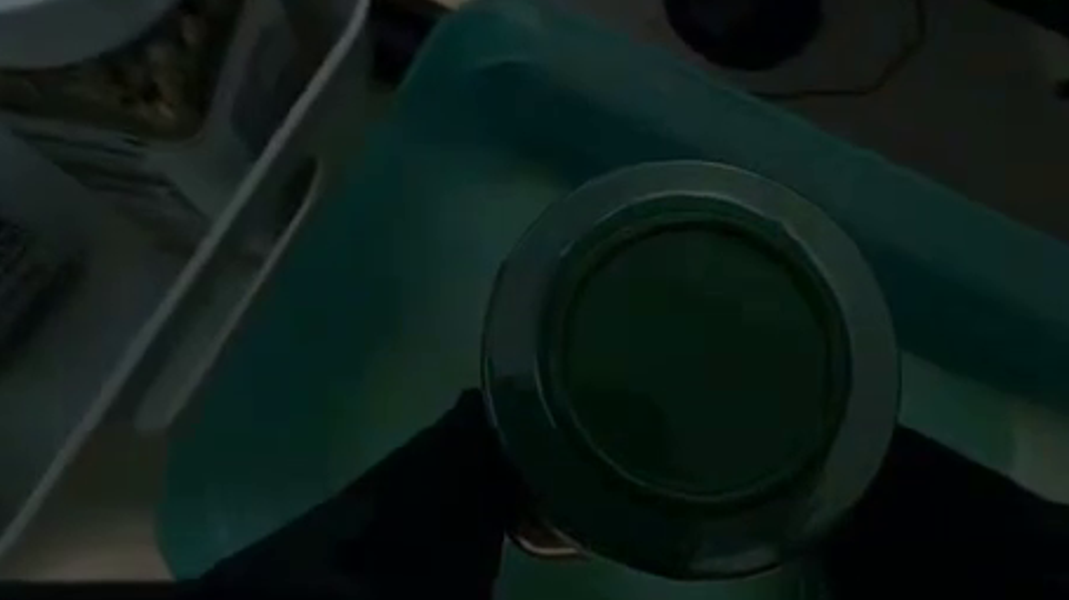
Operator: Does the lid at pixel (693, 365) fit in 4 inches of space side to side? Yes or no?
Robot: yes
Operator: How much distance separates the camera from the lid at pixel (693, 365)? Use inches. Round it.
Robot: approx. 3 inches
